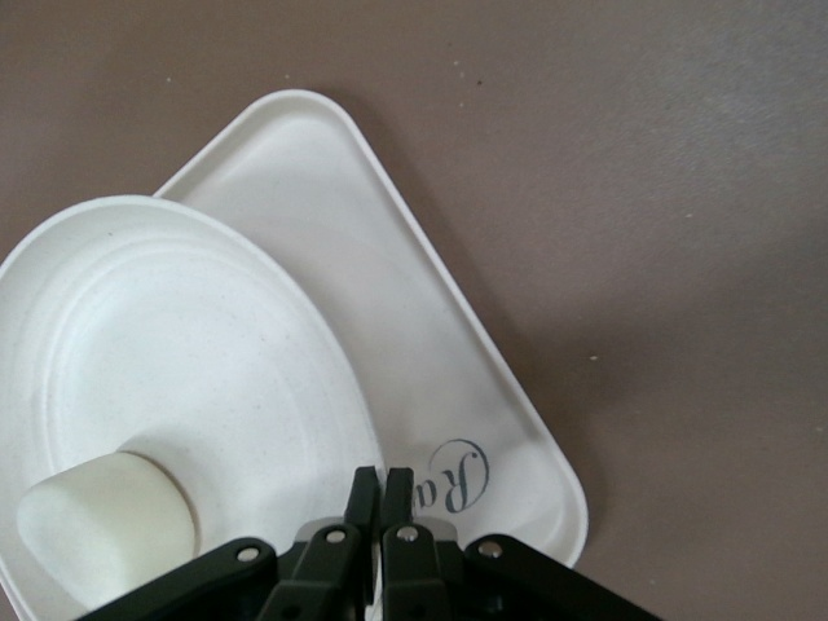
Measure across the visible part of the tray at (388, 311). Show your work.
Physical size ≈ 21.8 cm
Edge pixels: (229, 125), (579, 557)
Size in pixels = sqrt((579 - 229)^2 + (557 - 125)^2) = 556 px
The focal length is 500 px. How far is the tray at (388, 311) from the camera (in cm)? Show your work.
Depth = focal length * physical size / size in pixels = 500 * 21.8 / 556 = 19.6 cm
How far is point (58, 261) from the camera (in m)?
0.18
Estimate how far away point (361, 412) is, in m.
0.17
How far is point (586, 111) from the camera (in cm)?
17.7
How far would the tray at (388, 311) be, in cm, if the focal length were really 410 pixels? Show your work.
Depth = focal length * physical size / size in pixels = 410 * 21.8 / 556 = 16.1 cm
